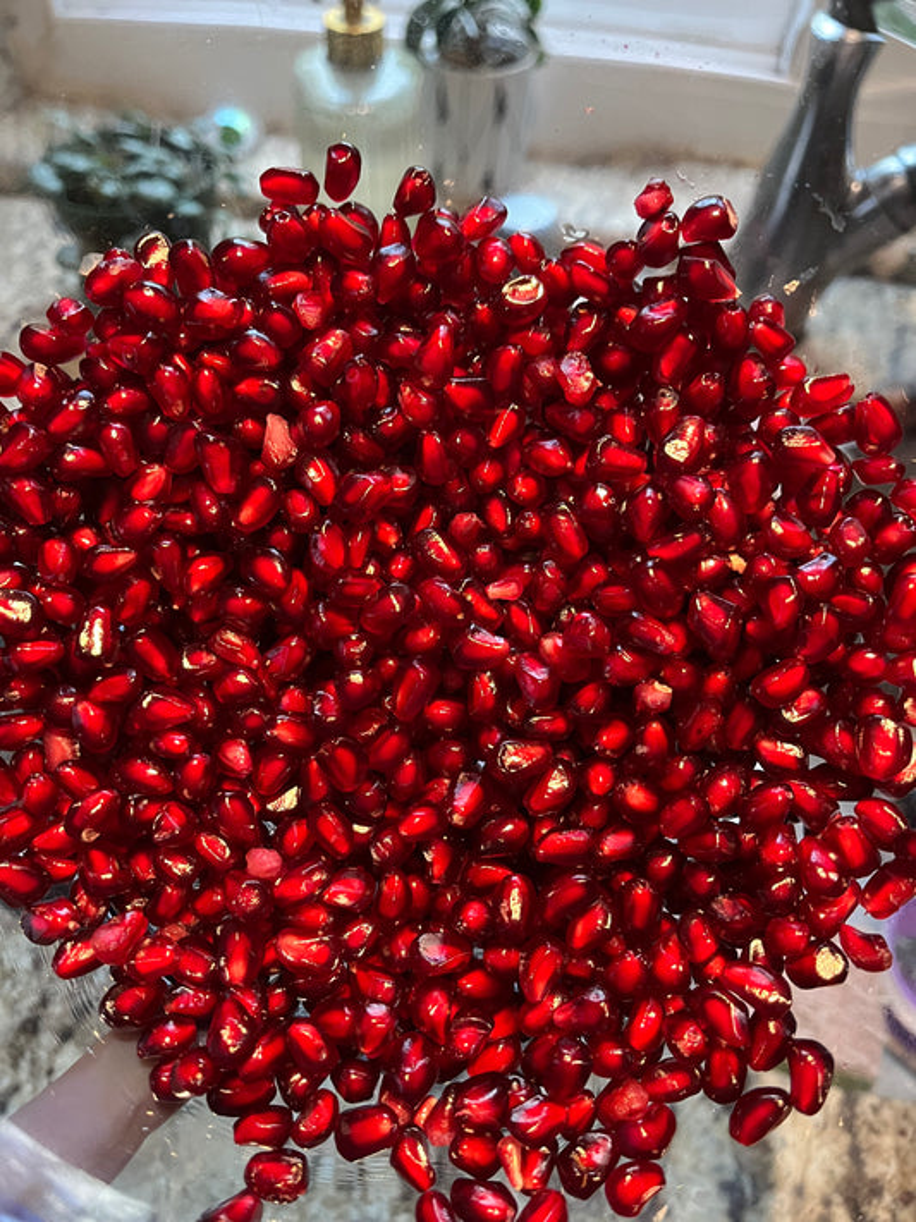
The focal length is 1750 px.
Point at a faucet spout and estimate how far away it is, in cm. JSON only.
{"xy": [815, 177], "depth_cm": 86.2}
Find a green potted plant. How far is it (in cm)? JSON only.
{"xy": [134, 179], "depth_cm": 90.4}
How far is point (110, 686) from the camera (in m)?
0.714
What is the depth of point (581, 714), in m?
0.706
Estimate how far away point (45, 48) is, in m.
0.885
